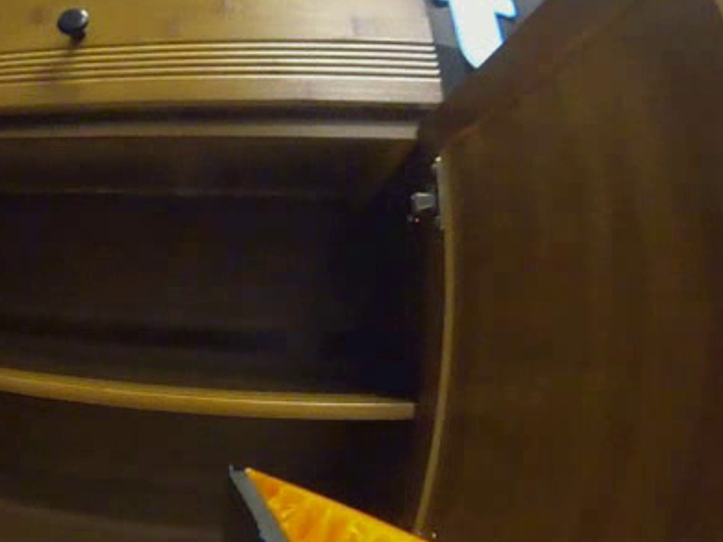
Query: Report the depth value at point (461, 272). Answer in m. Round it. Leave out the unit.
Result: 0.38
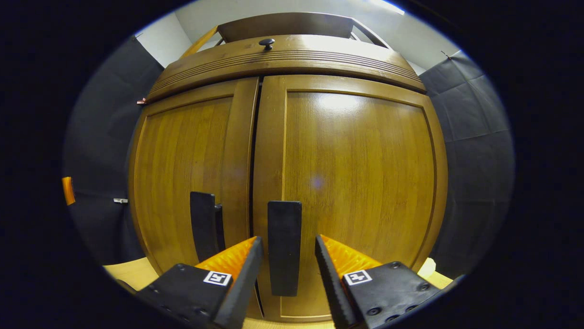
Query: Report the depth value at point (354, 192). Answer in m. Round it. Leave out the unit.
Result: 0.16
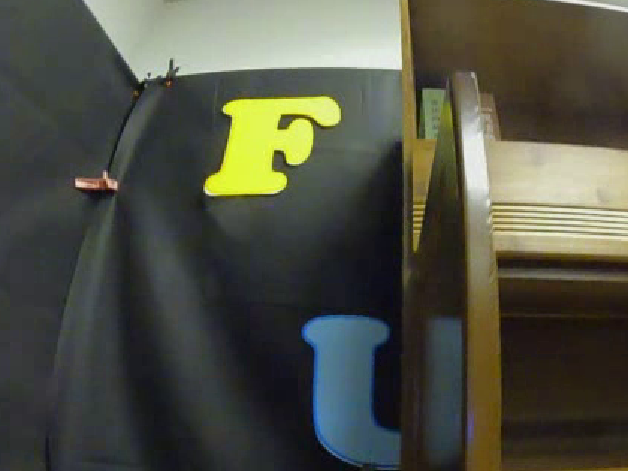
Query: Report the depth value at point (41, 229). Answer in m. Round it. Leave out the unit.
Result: 0.81
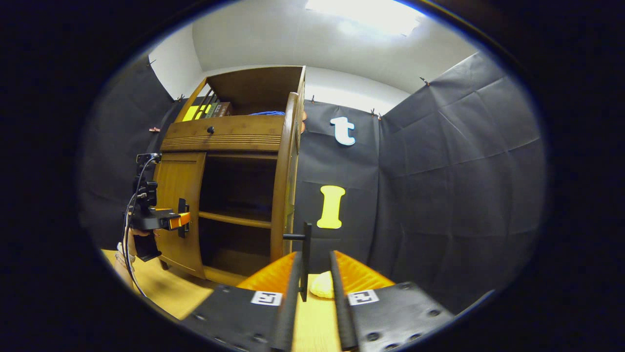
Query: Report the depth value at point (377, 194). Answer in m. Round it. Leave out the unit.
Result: 1.09
